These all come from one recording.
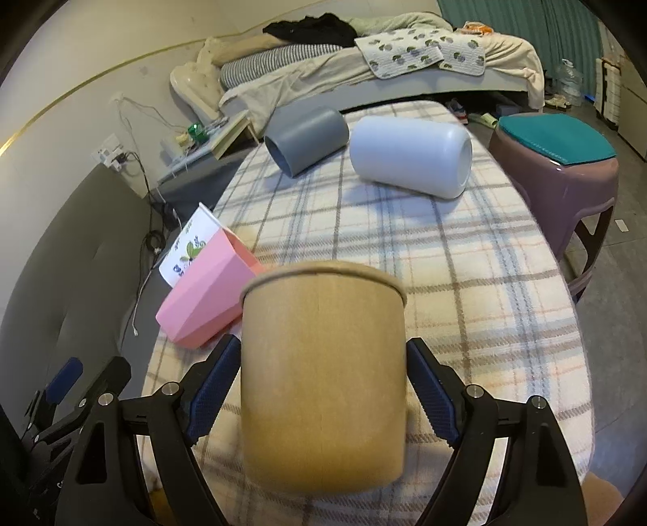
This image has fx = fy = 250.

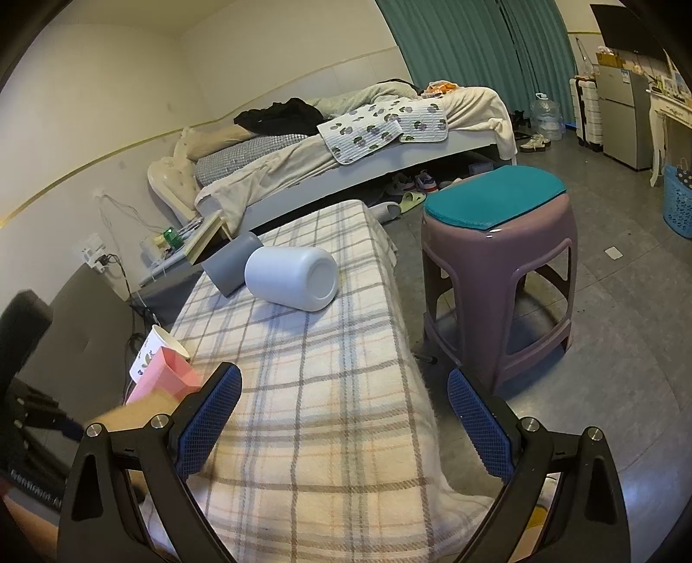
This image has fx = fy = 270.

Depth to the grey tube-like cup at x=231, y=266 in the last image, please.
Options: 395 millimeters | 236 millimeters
395 millimeters
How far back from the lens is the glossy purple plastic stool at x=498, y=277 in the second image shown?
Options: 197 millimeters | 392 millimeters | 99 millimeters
392 millimeters
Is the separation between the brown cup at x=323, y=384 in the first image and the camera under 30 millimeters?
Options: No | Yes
No
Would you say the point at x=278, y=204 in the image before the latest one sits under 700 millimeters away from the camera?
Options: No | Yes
Yes
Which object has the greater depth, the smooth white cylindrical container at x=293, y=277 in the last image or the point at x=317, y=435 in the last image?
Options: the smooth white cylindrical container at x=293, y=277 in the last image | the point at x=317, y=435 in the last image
the smooth white cylindrical container at x=293, y=277 in the last image
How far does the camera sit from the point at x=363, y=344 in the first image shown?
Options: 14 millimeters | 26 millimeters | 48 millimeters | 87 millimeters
87 millimeters
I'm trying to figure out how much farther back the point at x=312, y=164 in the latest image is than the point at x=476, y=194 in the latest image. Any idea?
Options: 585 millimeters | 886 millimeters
886 millimeters
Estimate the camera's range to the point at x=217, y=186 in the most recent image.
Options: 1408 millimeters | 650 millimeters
1408 millimeters
